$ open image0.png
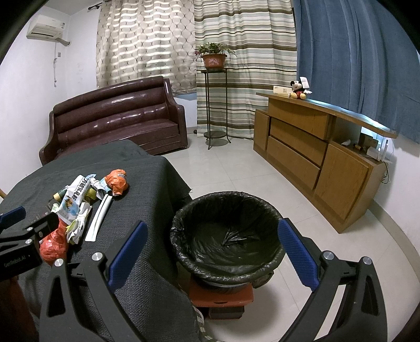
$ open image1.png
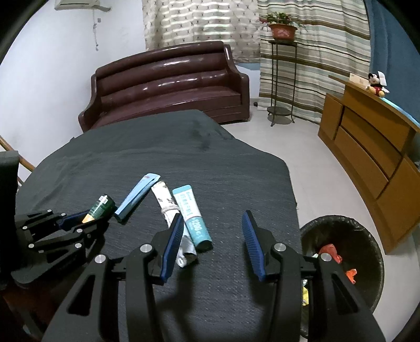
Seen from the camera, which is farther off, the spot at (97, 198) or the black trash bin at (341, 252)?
the black trash bin at (341, 252)
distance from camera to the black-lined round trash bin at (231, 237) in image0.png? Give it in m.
0.417 m
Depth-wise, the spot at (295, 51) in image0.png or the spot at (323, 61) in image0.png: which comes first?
the spot at (323, 61) in image0.png
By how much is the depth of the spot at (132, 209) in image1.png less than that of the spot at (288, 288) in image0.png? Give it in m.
0.350 m
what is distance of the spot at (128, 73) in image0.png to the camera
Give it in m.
1.670 m
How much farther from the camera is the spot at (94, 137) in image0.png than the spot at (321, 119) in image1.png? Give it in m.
0.312 m
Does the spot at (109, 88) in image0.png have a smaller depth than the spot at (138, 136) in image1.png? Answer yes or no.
no
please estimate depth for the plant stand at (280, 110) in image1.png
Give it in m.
1.560 m
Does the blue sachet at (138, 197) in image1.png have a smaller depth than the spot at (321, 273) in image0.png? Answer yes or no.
no
